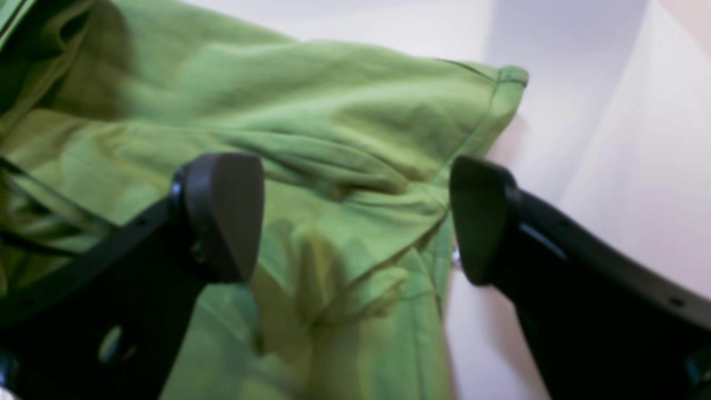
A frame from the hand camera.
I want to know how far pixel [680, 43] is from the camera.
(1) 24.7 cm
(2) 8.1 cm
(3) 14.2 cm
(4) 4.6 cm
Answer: 1
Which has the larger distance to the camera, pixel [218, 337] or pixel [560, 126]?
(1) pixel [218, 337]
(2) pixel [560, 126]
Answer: 2
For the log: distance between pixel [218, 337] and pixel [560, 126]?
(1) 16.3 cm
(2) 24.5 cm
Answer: 2
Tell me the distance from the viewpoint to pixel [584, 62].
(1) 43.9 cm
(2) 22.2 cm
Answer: 2
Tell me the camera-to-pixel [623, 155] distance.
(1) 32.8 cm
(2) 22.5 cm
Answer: 2
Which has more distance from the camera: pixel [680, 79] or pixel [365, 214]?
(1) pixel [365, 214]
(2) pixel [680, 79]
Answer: 2
